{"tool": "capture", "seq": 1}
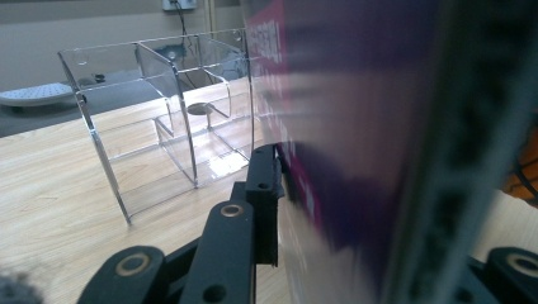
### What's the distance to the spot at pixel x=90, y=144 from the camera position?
15.5 inches

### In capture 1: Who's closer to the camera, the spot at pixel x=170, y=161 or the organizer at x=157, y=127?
the spot at pixel x=170, y=161

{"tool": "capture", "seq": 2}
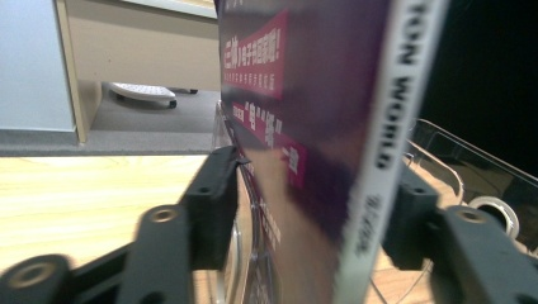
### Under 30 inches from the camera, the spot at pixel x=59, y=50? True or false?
false

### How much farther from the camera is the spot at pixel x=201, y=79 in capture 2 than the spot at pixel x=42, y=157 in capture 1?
39.4 inches

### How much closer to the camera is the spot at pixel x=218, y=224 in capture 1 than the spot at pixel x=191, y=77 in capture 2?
50.0 inches

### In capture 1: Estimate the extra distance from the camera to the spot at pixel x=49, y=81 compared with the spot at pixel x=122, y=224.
37.1 inches

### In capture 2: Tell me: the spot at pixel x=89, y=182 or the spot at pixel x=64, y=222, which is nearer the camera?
the spot at pixel x=64, y=222

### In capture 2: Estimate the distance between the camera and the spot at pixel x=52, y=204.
10.7 inches

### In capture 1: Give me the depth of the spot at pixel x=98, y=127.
17.0 inches

